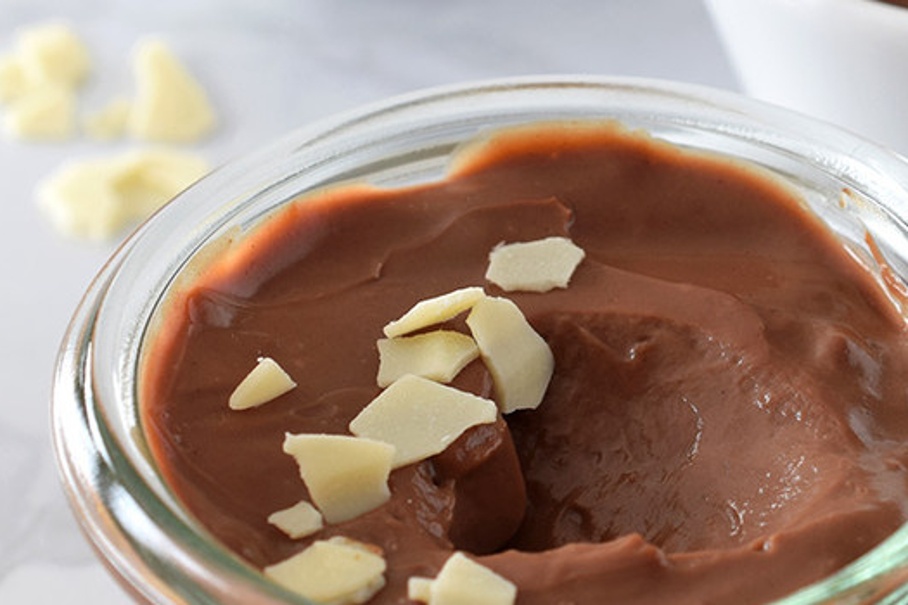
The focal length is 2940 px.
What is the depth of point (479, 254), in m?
0.257
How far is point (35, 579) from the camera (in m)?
0.300
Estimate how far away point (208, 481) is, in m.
0.234
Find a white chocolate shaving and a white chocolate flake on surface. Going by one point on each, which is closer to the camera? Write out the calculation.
White chocolate shaving: at (115, 189), depth ~ 35.1 cm
White chocolate flake on surface: at (421, 417), depth ~ 23.9 cm
Comparison: 23.9 < 35.1
Closer: white chocolate flake on surface
